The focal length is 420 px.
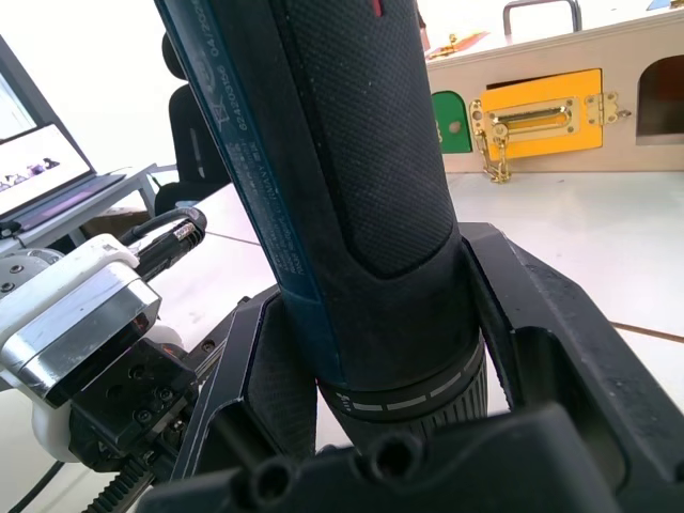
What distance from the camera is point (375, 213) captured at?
6.2 cm

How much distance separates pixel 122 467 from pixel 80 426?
25 millimetres

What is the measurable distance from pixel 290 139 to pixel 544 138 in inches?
16.10

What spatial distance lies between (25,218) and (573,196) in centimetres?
130.2

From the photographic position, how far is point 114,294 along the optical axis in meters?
0.127

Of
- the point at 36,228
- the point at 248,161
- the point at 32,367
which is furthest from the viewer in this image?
the point at 36,228

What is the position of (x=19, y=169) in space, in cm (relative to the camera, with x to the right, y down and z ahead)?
(-94.8, -24.3, 121.0)

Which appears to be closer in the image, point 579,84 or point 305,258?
point 305,258

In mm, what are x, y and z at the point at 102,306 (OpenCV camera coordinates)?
(-72, 16, 124)

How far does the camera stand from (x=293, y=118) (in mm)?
56

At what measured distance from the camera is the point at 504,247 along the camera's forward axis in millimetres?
73

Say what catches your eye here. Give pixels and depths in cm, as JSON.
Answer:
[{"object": "laptop", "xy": [49, 167], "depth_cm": 127.1}]

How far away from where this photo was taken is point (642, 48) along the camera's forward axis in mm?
327

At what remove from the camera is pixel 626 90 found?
347 millimetres

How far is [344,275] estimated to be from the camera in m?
0.065

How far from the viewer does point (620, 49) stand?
336 mm

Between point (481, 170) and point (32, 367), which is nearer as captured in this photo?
point (32, 367)

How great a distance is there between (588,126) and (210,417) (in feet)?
1.389
